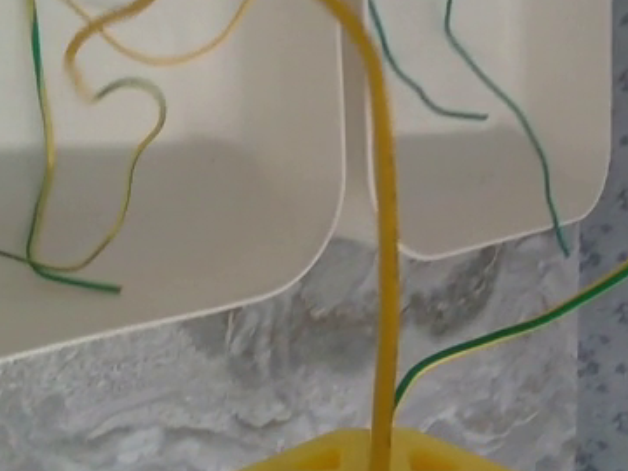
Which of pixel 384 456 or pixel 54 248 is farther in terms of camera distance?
pixel 54 248

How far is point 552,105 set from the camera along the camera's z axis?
1.630ft

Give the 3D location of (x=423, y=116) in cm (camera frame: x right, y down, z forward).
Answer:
(7.3, -7.9, 44.8)

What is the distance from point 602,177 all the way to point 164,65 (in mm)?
317

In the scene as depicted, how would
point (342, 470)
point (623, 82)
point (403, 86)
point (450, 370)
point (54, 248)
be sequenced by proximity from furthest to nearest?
1. point (623, 82)
2. point (450, 370)
3. point (403, 86)
4. point (54, 248)
5. point (342, 470)

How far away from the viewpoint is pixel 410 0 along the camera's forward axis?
1.412ft

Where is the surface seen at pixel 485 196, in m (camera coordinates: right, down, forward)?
(0.123, -0.028, 0.480)

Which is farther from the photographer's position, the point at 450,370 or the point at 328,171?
the point at 450,370

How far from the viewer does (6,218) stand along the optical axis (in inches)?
11.01

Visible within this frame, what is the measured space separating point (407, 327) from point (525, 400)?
0.184 m

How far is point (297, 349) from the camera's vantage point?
0.397 metres

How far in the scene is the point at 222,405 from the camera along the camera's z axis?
14.37 inches

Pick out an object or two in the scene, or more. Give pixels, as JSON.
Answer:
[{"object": "yellow cable", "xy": [382, 229]}, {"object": "yellow-green cable", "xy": [546, 316]}]

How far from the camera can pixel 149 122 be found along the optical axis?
31.7cm

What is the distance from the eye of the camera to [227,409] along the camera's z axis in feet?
1.204

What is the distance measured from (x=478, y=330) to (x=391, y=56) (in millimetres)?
223

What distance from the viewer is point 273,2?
1.023 feet

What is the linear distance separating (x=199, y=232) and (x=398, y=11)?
199 mm
